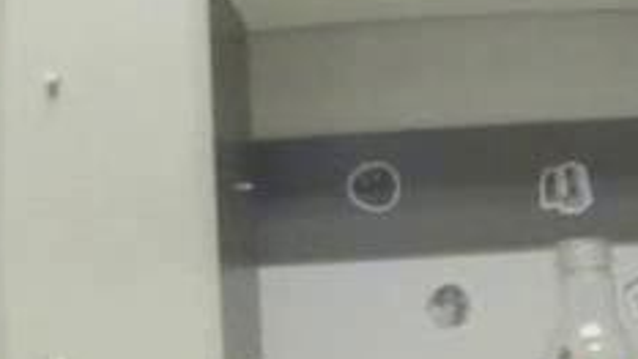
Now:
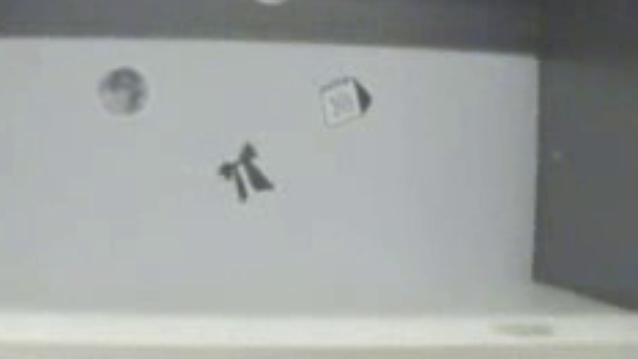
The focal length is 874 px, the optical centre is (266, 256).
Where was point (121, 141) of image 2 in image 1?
[452, 353]
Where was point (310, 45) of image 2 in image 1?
[611, 246]
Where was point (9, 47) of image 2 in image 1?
[339, 272]
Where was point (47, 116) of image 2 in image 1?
[382, 335]
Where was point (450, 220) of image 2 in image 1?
out of view
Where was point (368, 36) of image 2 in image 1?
out of view
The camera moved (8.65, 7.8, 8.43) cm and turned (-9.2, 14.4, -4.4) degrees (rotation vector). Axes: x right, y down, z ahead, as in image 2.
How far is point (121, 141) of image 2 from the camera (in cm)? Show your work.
In image 1: (452, 353)
Lens distortion: too large to triangulate
Depth by eye ≈ 69.6 cm
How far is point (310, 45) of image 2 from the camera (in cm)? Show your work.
In image 1: (611, 246)
Lens distortion: too large to triangulate
Depth by eye ≈ 70.1 cm
